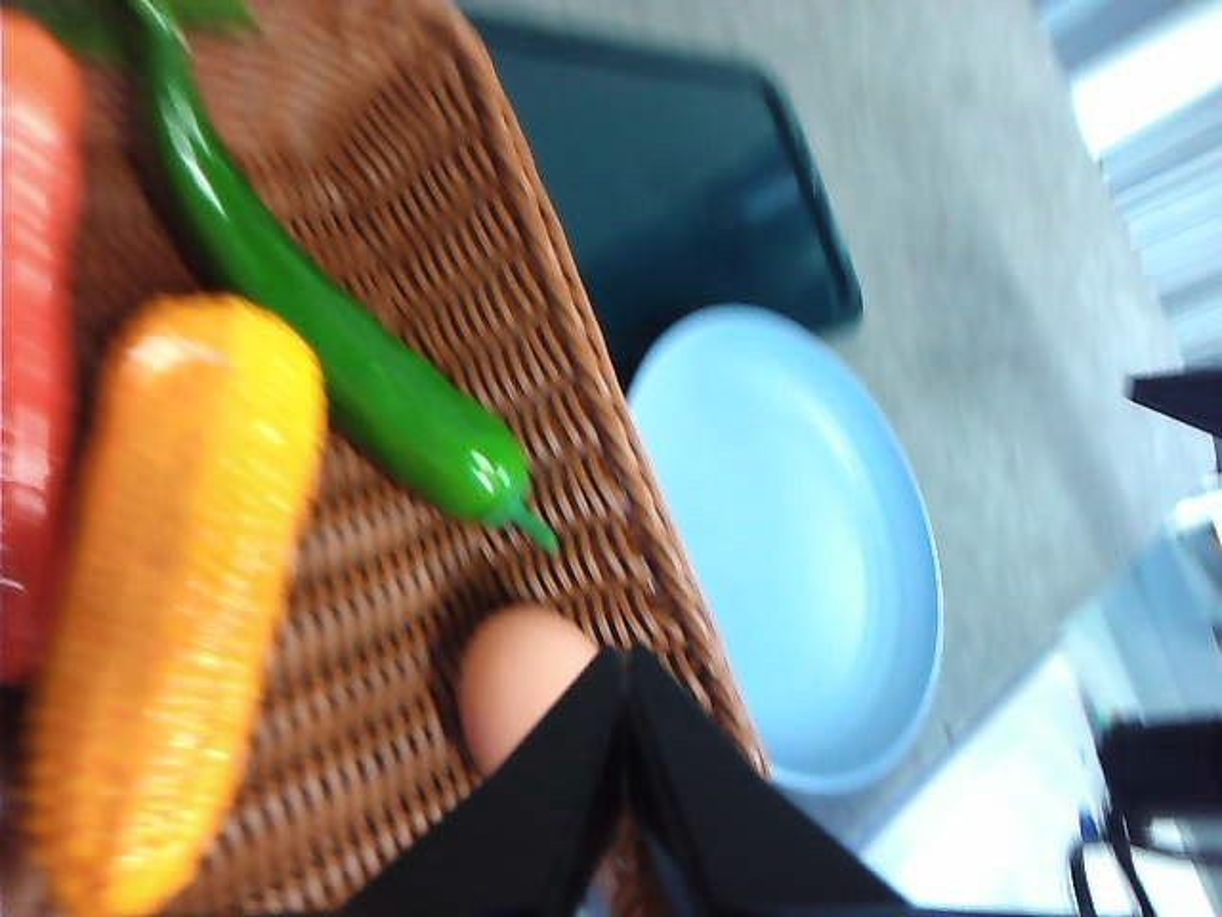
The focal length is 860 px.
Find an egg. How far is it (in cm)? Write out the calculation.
Pixel: (512, 673)
Edge pixels: (463, 725), (561, 615)
Apparent span = sqrt((561 - 463)^2 + (725 - 615)^2) = 147 px
Actual span: about 4.1 cm
Depth = focal length * actual span / apparent span = 860 * 4.1 / 147 = 24.0 cm
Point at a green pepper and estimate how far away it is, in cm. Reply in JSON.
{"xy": [346, 344], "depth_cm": 24.4}
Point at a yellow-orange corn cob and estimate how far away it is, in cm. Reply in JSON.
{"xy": [182, 575], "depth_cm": 18.1}
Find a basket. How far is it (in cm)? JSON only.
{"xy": [449, 251], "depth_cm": 28.1}
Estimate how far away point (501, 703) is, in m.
0.240
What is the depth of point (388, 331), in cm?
25.7
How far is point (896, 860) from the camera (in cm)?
38.3
